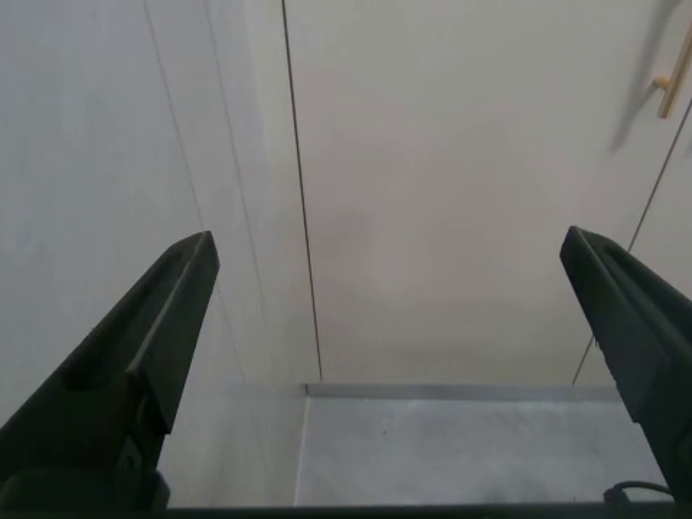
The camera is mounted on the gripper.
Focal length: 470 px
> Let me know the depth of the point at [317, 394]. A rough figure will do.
85 cm
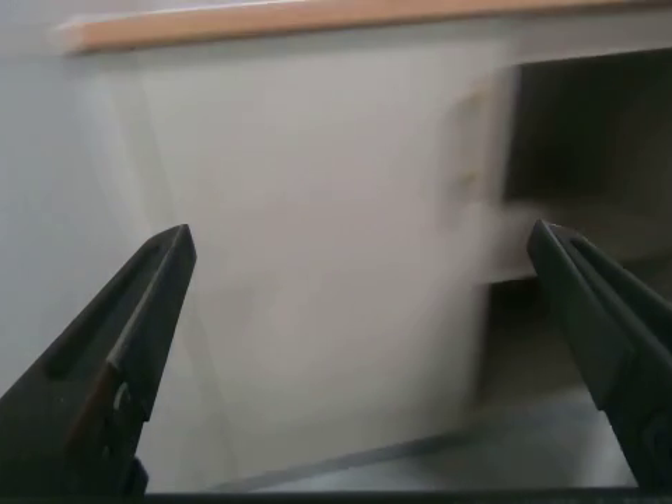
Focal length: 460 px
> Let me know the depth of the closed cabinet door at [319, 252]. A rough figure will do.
52 cm
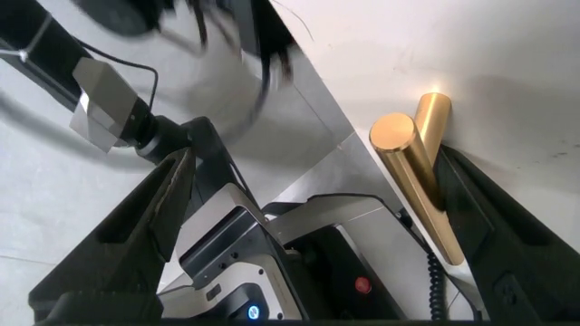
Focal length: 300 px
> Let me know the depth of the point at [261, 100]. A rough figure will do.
77 cm
